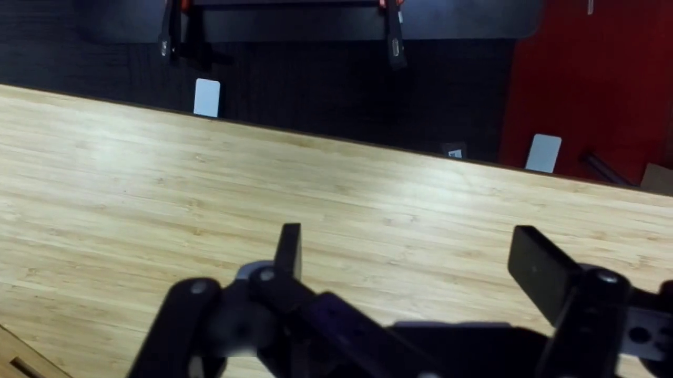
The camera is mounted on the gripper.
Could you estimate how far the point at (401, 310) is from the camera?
0.344 metres
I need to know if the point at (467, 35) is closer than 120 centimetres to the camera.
yes
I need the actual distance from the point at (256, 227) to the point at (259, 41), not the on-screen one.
0.291 metres
